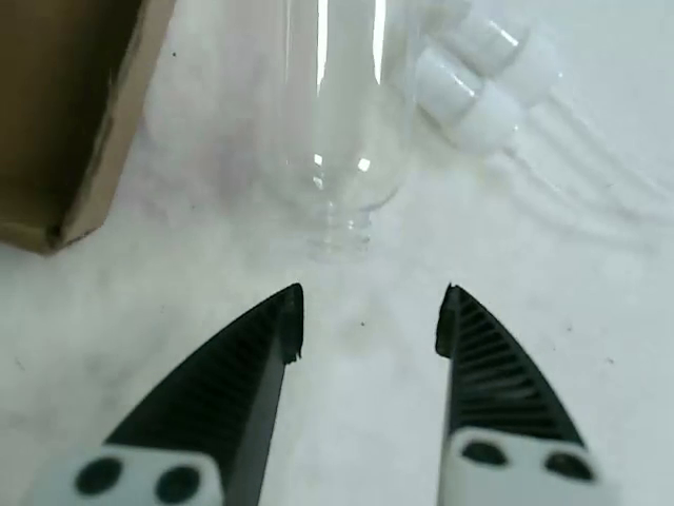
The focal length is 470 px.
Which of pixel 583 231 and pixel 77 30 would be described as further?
pixel 583 231

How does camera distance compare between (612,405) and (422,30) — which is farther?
(612,405)

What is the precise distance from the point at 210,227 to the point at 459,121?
99 mm

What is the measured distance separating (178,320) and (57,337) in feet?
0.140

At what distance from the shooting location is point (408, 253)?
0.188 meters

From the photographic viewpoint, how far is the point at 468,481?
0.073 meters

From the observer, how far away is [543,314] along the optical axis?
0.662 feet

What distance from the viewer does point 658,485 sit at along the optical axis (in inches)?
9.11

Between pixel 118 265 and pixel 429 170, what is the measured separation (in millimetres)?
123

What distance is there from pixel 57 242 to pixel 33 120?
0.072 meters

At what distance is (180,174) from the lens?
0.176m

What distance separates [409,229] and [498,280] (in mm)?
44

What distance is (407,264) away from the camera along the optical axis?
188 millimetres

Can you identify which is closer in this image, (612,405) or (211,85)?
(211,85)

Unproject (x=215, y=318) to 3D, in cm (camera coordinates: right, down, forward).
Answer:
(-5.1, 2.5, 18.3)

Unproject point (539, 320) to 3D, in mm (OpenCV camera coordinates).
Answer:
(82, 29, 202)

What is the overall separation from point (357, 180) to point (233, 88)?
0.187ft

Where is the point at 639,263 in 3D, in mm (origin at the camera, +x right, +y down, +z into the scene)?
(127, 4, 207)

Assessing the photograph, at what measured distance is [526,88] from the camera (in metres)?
0.169

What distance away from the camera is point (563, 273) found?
0.200 metres

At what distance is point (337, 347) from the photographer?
0.190 m
